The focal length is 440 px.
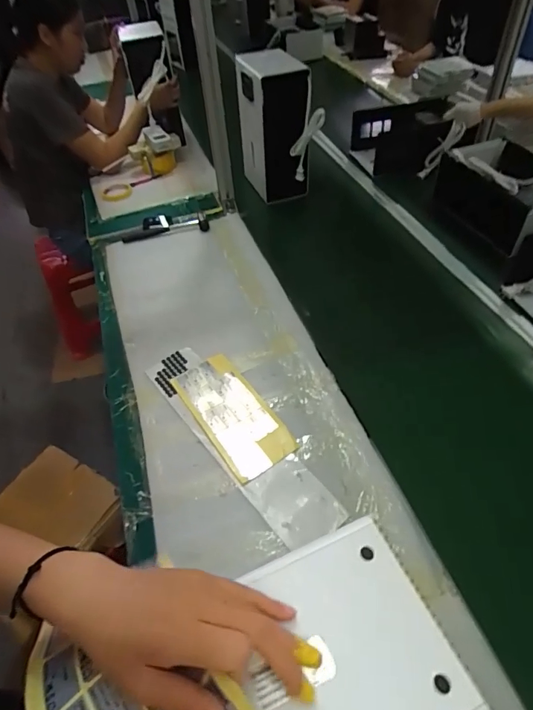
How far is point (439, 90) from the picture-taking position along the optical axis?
1.786 m

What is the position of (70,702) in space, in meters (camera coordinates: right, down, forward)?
(-0.126, 0.223, 0.283)

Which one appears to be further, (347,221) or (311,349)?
(347,221)

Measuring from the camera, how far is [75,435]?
6.008 feet

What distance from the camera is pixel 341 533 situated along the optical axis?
34.0 centimetres

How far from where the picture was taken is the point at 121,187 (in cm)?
144.5

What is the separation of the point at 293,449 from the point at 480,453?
1.289 ft

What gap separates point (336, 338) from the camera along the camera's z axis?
1179 millimetres

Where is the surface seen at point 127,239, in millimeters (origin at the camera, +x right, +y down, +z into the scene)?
(-397, -331, 1261)

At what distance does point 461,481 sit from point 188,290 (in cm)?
75.7

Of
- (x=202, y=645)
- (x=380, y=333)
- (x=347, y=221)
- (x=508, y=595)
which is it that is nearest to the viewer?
(x=202, y=645)

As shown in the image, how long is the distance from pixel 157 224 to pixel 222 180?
0.236 meters

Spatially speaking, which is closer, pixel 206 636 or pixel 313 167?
pixel 206 636

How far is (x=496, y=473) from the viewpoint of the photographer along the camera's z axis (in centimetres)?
85.8

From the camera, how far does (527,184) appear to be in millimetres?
1101

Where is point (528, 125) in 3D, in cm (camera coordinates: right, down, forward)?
(85.9, -75.2, 144.4)

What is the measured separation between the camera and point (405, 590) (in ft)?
1.025

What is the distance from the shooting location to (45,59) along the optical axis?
54.29 inches

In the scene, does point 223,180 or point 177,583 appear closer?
point 177,583

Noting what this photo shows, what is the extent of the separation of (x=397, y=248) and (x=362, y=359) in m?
0.320

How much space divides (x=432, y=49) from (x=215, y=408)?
7.472ft

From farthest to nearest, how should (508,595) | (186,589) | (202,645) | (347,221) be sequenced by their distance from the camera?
(347,221) → (508,595) → (186,589) → (202,645)

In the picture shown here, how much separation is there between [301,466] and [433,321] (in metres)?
0.501
